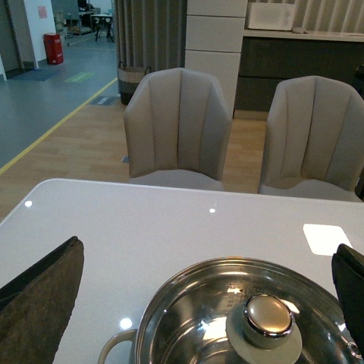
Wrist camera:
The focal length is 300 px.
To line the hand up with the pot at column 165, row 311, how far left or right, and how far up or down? Slide 2.4 cm left and 22.1 cm down.
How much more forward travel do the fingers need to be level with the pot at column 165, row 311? 14.5 cm more.
